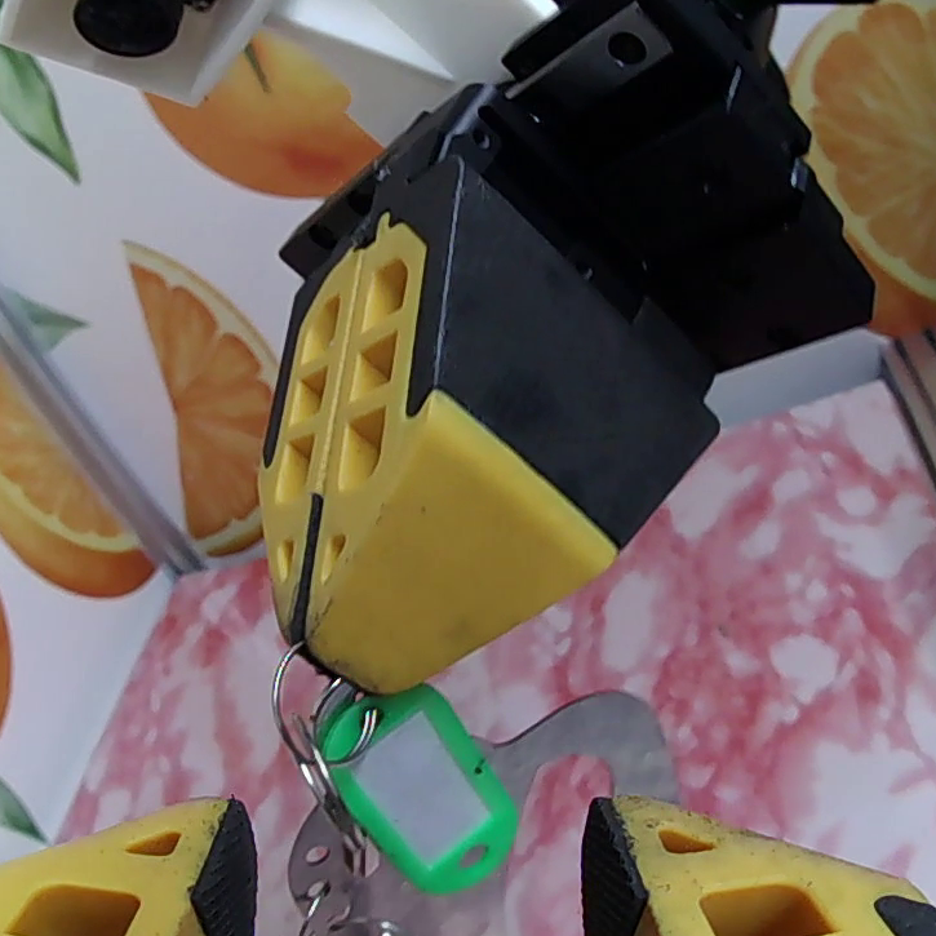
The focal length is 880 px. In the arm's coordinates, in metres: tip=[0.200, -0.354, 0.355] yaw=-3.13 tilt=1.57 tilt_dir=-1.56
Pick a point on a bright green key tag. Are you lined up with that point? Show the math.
Bright green key tag: pixel (413, 788)
Spot straight below the gripper: below the image
Gap right in the image ≈ -0.005 m
Gap up in the image ≈ 0.019 m
Image right, in the arm's axes = (cos(yaw), sin(yaw)) = (cos(-3.13), sin(-3.13)) = (-1.000, -0.012)
Image up, in the arm's axes = (-sin(yaw), cos(yaw)) = (0.012, -1.000)
Move = gap right * image right + gap up * image up = -0.005 * (-1.000, -0.012) + 0.019 * (0.012, -1.000) = (0.005, -0.019) m
New position = tip + move = (0.200, -0.354) + (0.005, -0.019) = (0.205, -0.373) m
Length of the move = sqrt(0.005^2 + (-0.019)^2) = 0.01965 m
Lined up (within 0.02 m)? 0.01965 < 0.02, so yes
